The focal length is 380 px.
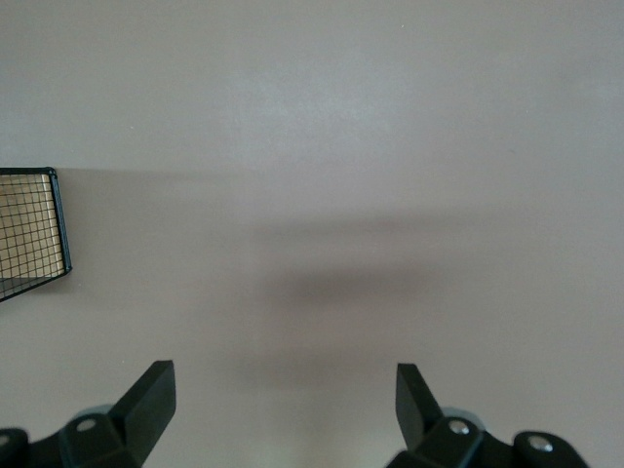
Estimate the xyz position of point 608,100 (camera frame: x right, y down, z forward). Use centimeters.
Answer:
(38.8, -17.8, 49.3)

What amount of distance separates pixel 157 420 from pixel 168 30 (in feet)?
1.695

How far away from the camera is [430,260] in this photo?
54.5 centimetres

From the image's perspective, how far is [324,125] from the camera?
1.688 ft

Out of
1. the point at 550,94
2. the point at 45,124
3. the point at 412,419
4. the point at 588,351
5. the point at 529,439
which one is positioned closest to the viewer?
the point at 529,439

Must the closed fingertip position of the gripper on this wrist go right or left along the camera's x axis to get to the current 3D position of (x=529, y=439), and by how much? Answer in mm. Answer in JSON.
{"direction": "right", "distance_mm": 68}

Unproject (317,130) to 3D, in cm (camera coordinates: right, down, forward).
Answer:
(0.4, -14.4, 51.6)

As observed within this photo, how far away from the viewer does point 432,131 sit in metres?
0.510

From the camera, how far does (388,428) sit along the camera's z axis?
60.2 centimetres

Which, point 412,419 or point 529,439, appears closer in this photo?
point 529,439

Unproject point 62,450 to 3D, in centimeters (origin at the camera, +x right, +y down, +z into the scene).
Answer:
(-6.7, 5.7, 9.9)

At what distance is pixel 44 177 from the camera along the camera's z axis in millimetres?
529

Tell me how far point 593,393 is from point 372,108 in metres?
0.547

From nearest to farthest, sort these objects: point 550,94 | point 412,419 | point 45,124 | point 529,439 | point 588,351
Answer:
point 529,439 < point 412,419 < point 550,94 < point 45,124 < point 588,351

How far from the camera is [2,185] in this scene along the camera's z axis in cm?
47.3

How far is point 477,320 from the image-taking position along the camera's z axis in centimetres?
56.0

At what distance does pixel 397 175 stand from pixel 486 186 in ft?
0.408

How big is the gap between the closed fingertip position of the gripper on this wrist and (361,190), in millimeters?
393

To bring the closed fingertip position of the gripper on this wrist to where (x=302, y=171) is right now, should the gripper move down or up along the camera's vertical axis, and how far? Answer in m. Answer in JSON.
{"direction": "up", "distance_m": 0.150}

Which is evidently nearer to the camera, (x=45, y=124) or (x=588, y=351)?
(x=45, y=124)

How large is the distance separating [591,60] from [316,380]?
1.924ft

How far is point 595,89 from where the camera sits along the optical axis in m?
0.491

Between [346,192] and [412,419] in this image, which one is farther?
[346,192]

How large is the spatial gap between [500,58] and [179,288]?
55.1 cm

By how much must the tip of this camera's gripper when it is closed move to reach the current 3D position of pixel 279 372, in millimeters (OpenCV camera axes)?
(-44, 156, 426)

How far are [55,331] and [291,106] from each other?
50.8 centimetres

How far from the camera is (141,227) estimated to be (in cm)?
55.3
